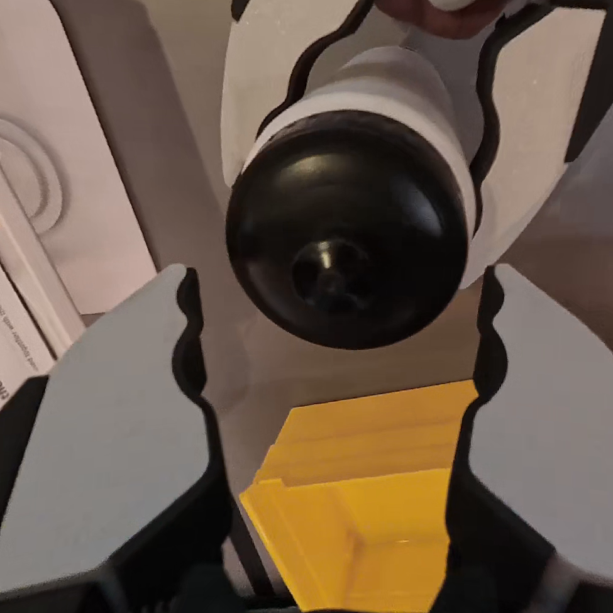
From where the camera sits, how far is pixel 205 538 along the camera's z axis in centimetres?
7.4

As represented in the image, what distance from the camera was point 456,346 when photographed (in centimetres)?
37.8

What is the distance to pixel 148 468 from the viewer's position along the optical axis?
0.074 m

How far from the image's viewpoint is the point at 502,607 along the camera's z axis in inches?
2.69

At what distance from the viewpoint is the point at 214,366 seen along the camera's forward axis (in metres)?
0.434

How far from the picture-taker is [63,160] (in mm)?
361

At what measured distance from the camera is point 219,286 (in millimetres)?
393

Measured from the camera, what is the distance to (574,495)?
0.066 meters
